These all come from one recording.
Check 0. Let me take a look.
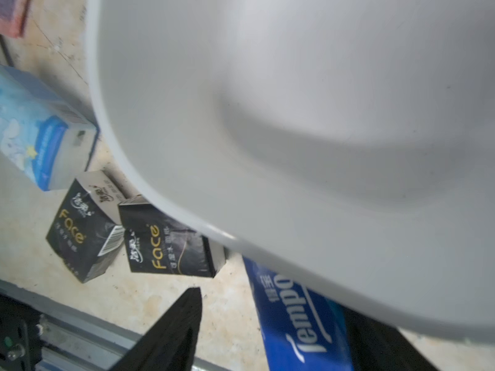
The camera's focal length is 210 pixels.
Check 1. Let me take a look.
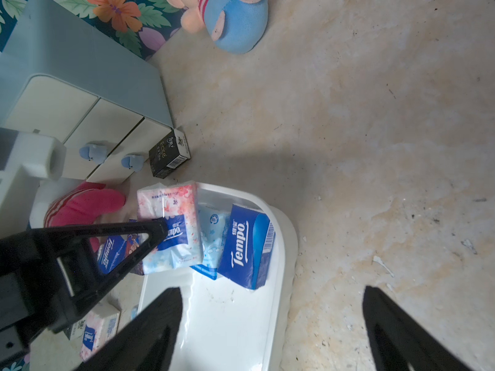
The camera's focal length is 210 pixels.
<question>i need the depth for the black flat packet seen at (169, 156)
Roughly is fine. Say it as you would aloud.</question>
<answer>three hundred twenty millimetres</answer>
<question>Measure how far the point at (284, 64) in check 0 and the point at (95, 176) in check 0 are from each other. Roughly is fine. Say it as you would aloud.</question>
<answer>one hundred forty-six millimetres</answer>
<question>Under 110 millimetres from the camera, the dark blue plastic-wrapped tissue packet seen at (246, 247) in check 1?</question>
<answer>no</answer>
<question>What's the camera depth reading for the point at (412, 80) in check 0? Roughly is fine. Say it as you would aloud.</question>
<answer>ninety-three millimetres</answer>
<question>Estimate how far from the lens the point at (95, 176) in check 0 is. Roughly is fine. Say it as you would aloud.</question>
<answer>one hundred fifty-six millimetres</answer>
